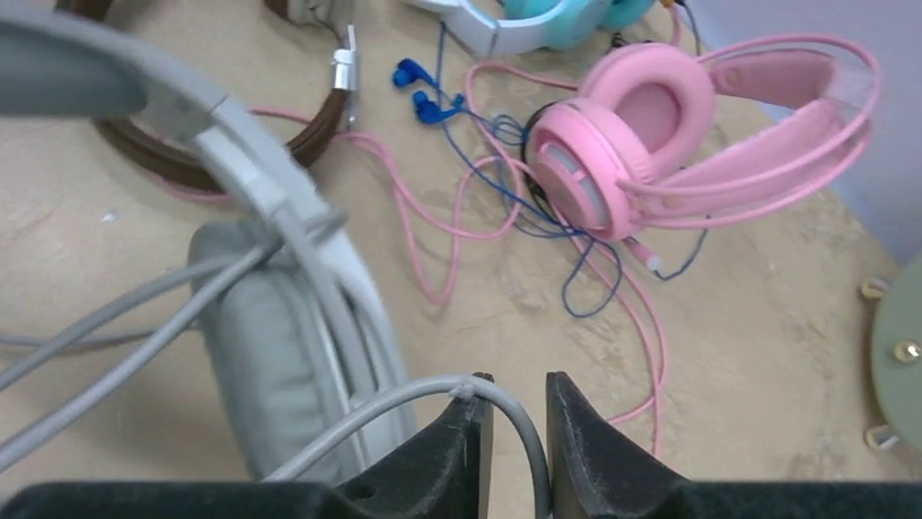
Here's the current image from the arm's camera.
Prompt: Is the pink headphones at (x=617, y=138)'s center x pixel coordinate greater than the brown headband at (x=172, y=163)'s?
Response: yes

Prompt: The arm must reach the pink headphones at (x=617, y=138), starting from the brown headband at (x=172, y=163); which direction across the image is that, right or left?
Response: right

